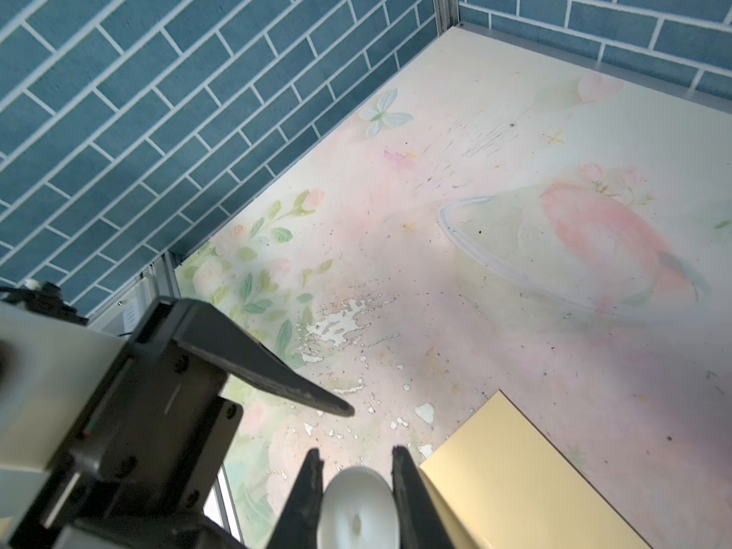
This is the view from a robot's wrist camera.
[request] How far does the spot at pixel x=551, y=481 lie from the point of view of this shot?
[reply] It's 0.273 m away.
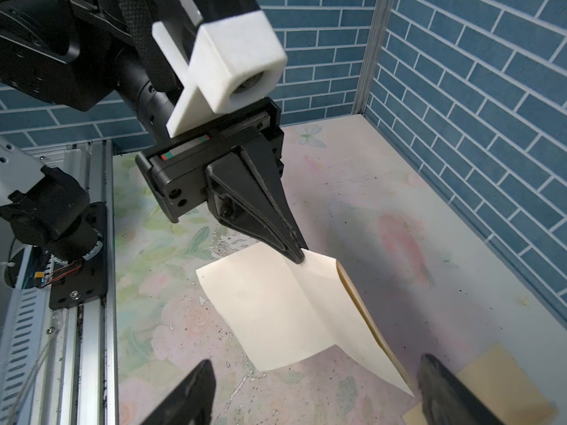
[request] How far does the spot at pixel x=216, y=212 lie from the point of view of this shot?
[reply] It's 0.196 m away.
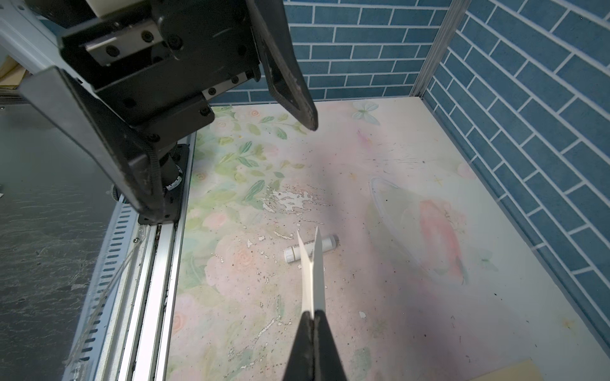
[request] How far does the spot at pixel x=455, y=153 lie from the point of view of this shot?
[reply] It's 0.601 m away.
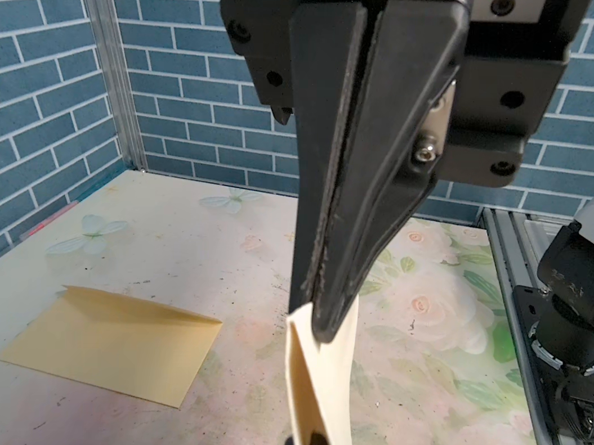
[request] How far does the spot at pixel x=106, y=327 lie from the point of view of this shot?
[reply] It's 0.459 m away.
